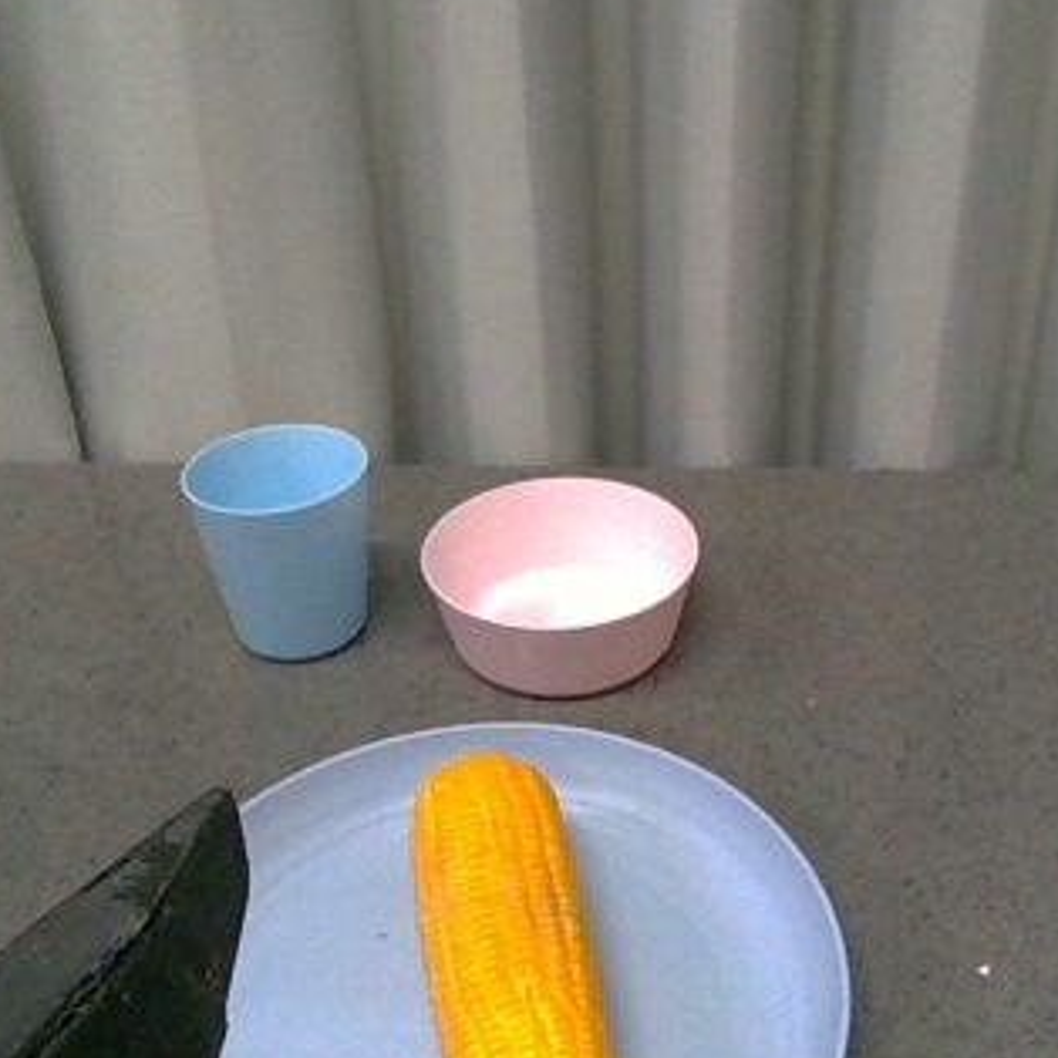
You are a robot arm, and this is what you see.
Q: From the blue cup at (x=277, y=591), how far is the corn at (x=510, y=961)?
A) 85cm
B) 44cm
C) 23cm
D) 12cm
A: C
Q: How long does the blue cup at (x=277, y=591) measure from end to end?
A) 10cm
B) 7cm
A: A
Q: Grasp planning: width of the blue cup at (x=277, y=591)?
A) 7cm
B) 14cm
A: A
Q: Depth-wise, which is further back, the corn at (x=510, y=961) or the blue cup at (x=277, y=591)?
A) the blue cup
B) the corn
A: A
